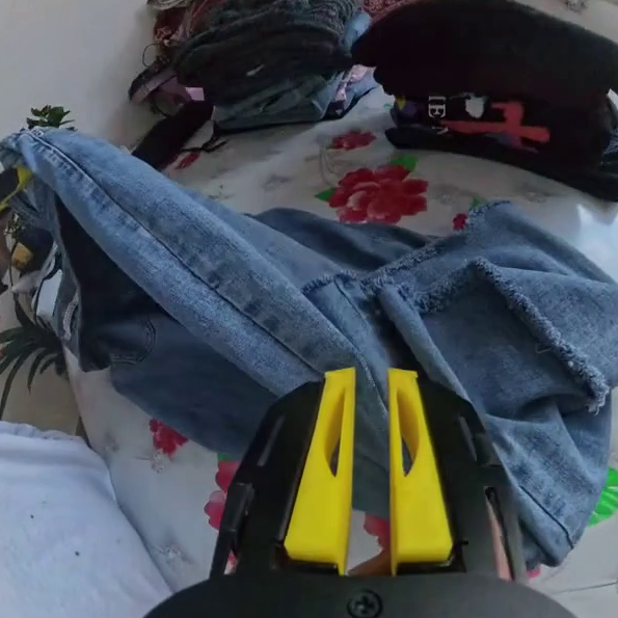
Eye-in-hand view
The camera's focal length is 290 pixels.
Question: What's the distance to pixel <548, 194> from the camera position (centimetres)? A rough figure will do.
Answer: 42 cm

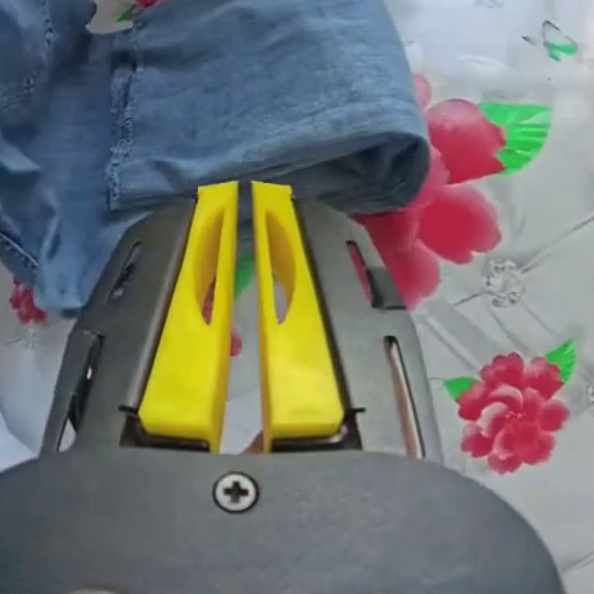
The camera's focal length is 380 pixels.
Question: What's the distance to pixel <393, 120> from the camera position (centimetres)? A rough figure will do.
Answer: 29 cm

